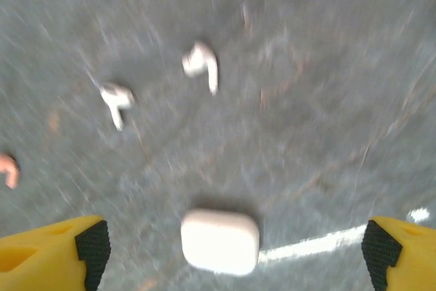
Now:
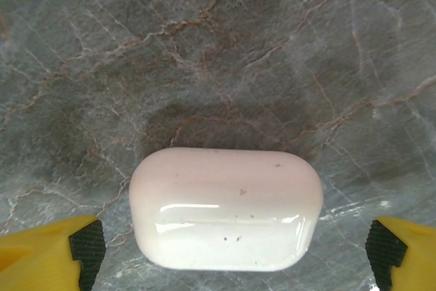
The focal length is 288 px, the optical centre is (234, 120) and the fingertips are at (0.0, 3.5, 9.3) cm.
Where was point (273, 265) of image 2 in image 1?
[239, 273]
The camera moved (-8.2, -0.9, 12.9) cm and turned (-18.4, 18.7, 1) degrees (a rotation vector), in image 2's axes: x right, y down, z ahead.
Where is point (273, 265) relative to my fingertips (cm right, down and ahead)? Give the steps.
In image 1: (239, 273)
Lens distortion: small
Corrected for the turn = (239, 273) rotated by (18.4, -18.7, -1) degrees = (148, 173)
Shift in x = 148 - 273 = -125 px
Pixels from centre = 148 - 234 = -86 px
Depth = (focal length * move right - pixels from centre * move ahead) / shift = (288 * (-8.2) - (-86) * 12.9) / (-125) = (-2361.6 - (-1109.4)) / (-125) = -1252.2 / (-125) = 10.0 cm
Right of the camera = (x - centre x) * depth / focal length = (273 - 234) * 10.0 / 288 = 1.4 cm
Down from the camera = (y - centre y) * depth / focal length = (265 - 120) * 10.0 / 288 = 5.0 cm
Offset = (right, down, depth) - fingertips = (1.4, 5.0, 10.0) - (0.0, 3.5, 9.3) = (1.4, 1.5, 0.7) cm
Would the fingertips close on that exact spot? maybe
